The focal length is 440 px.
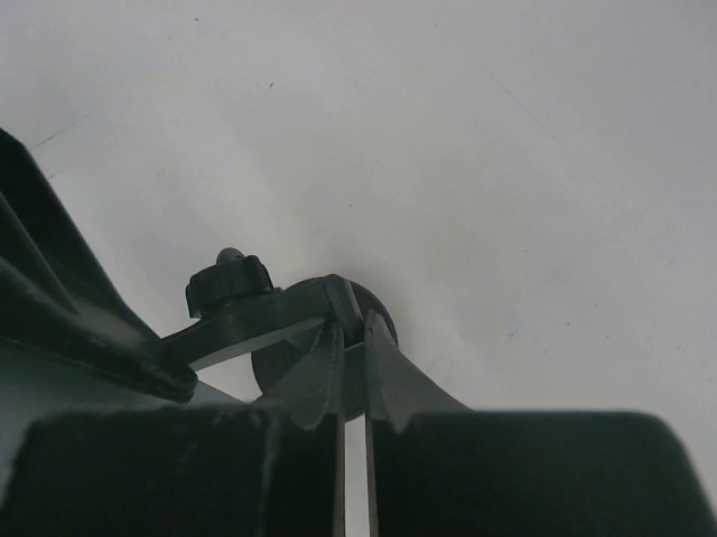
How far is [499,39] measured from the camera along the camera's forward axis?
421 millimetres

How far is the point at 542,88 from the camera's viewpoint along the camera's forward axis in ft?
1.32

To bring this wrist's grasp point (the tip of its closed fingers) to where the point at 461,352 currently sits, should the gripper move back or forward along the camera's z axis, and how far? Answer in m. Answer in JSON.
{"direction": "forward", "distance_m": 0.186}

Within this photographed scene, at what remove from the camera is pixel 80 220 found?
395 millimetres

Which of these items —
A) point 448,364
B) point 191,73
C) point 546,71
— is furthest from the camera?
point 191,73

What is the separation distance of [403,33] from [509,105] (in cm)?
13.1

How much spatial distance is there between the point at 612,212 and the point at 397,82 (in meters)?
0.23

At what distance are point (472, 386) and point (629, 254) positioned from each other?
0.17m

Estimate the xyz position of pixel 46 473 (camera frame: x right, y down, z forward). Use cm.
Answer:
(-2.3, 1.4, 3.1)

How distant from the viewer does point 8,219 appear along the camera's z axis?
8.2 centimetres

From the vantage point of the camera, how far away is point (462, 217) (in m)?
0.37

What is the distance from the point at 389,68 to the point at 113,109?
27.5 cm

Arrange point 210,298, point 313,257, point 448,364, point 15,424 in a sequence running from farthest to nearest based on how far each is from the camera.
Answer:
point 313,257 > point 448,364 > point 210,298 > point 15,424

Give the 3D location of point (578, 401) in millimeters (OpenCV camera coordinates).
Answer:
(161, 93, 319)

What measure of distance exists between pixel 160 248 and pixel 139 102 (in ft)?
0.54

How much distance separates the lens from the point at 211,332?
13.3 centimetres

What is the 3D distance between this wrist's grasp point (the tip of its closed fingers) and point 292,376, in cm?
5.6

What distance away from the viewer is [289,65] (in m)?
0.43

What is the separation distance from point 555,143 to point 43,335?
1.308 feet

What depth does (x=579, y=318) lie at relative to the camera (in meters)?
0.34

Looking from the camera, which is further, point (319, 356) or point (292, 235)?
point (292, 235)

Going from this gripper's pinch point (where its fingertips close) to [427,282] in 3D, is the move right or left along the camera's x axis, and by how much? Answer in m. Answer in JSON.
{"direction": "right", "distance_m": 0.056}

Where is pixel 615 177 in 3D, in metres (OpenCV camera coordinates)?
(0.218, -0.083, 0.370)

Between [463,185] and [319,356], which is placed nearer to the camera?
[319,356]

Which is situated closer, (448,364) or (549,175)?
(448,364)

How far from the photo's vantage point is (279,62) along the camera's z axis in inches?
17.01

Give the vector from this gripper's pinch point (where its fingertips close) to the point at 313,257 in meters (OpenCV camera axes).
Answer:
(-0.038, -0.032, 0.218)
